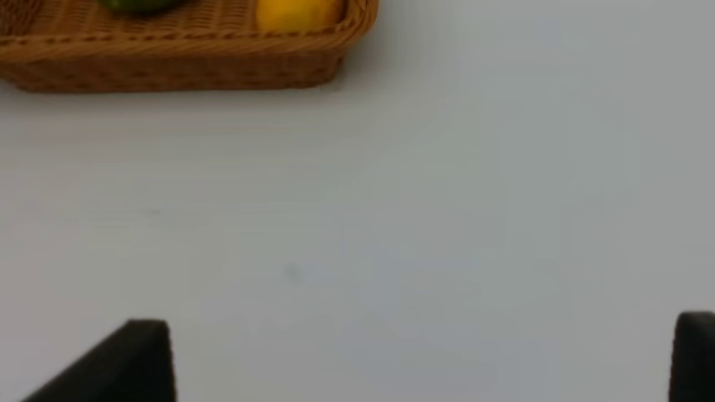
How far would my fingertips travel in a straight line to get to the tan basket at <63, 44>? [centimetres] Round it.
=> ~43 centimeters
